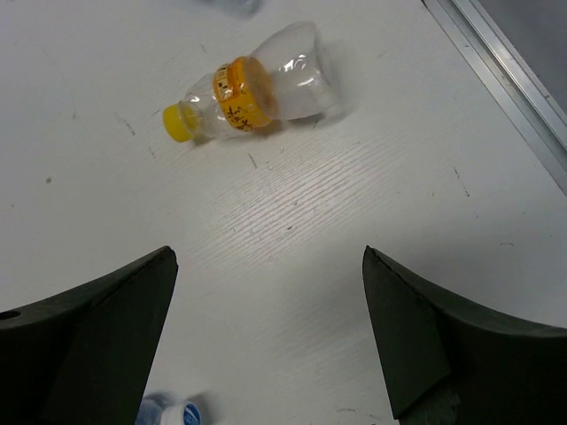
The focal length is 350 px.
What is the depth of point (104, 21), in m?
0.346
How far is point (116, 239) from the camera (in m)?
0.344
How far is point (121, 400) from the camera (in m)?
0.101
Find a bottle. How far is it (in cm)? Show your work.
Position in the image: (284, 81)
Edges: (163, 111), (328, 62)
Span in the image = sqrt((328 - 163)^2 + (111 - 62)^2) = 172 px
Physical span: about 14.1 cm
Distance = focal length * physical span / span in the image = 350 * 14.1 / 172 = 28.7 cm
